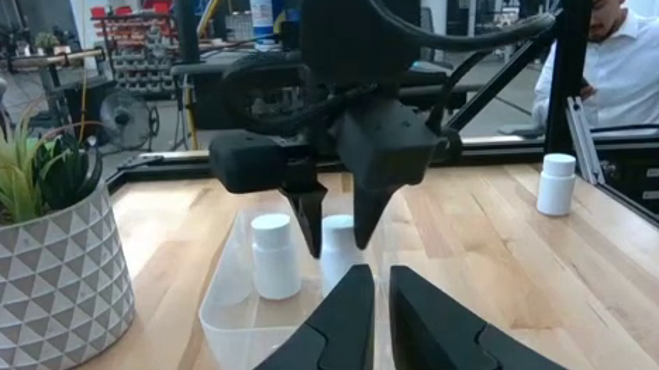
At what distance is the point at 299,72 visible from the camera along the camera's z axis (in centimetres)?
30.7

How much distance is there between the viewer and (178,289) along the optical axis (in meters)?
0.47

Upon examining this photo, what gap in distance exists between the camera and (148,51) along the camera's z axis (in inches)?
162.68

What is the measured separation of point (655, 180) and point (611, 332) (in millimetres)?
518

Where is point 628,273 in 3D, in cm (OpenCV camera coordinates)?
(29.9, 8.9, 44.2)

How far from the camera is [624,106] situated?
46.51 inches

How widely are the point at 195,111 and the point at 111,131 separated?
3130 mm

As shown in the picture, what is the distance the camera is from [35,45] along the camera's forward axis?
3.67 m

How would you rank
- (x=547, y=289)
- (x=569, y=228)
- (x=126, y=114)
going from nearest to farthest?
(x=547, y=289) < (x=569, y=228) < (x=126, y=114)

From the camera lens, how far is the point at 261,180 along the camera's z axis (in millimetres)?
323

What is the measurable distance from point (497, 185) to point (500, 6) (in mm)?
3947

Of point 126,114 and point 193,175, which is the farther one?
point 126,114

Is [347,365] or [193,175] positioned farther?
[193,175]

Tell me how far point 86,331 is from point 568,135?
0.71m

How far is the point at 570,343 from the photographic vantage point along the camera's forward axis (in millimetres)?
355

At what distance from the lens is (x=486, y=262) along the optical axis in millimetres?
477

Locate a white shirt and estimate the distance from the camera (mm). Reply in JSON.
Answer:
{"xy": [630, 52], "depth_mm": 1159}

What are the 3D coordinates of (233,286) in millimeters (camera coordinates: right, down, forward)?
(-86, 90, 403)
